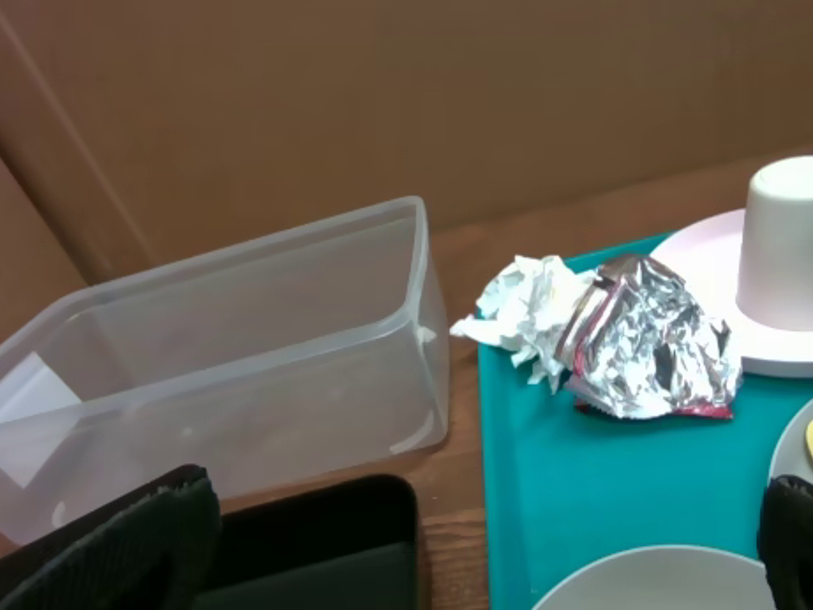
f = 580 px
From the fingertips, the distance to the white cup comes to 28.4 cm.
